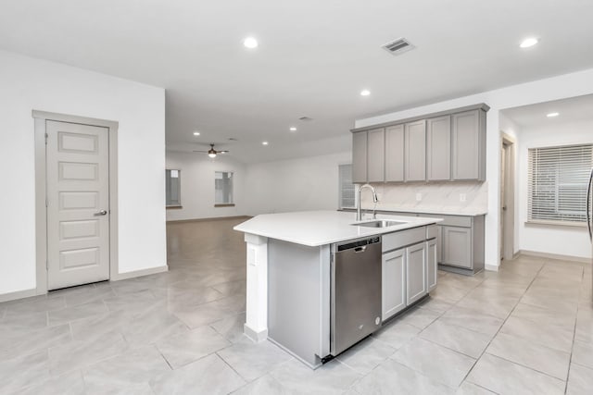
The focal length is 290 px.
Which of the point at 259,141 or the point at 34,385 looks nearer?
the point at 34,385

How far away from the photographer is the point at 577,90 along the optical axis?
11.6 feet

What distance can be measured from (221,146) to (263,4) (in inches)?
305

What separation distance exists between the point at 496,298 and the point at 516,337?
941mm

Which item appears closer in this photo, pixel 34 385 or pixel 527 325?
pixel 34 385

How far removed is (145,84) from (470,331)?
15.5 ft

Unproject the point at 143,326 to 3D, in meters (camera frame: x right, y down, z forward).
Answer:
(-1.34, 1.12, 2.49)

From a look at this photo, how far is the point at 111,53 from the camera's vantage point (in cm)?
309

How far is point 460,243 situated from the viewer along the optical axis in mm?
4016

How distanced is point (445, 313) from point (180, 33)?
3.69m

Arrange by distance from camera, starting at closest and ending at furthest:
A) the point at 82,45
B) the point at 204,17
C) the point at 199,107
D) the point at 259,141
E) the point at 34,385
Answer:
the point at 34,385
the point at 204,17
the point at 82,45
the point at 199,107
the point at 259,141

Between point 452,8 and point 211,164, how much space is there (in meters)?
10.1

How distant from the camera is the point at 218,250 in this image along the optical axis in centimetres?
573

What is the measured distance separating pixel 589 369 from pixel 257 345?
2256 mm

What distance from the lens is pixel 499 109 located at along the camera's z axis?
4.15 metres

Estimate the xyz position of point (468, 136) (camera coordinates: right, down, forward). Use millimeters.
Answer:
(2531, -901, 4203)

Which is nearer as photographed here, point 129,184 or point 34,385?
point 34,385

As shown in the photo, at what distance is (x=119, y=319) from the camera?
2.62m

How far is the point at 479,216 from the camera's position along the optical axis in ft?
13.6

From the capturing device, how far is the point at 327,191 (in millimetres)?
9398

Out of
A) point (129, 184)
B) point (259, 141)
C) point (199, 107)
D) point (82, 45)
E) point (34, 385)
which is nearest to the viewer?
point (34, 385)

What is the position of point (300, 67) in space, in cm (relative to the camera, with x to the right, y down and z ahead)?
(5, -158, 347)

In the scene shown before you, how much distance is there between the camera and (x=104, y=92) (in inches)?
143
